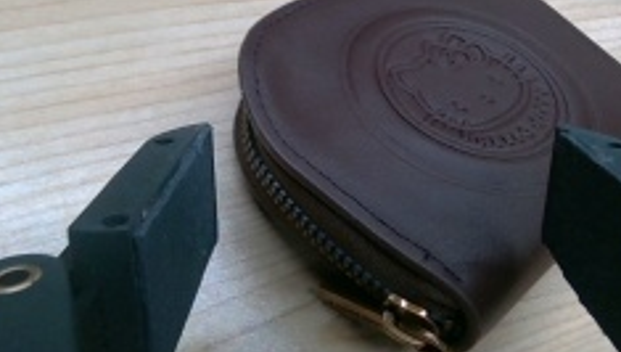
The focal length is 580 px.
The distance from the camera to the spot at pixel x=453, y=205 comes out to 11.8 centimetres.
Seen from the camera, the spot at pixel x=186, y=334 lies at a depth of 12.3 centimetres.
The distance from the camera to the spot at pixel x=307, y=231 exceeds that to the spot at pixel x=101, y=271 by 4.9 centimetres.
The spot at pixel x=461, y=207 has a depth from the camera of 11.8 centimetres.
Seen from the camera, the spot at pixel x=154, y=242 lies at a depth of 7.4 centimetres.
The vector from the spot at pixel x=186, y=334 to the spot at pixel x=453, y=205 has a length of 6.2 centimetres.
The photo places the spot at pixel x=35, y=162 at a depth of 13.9 centimetres.
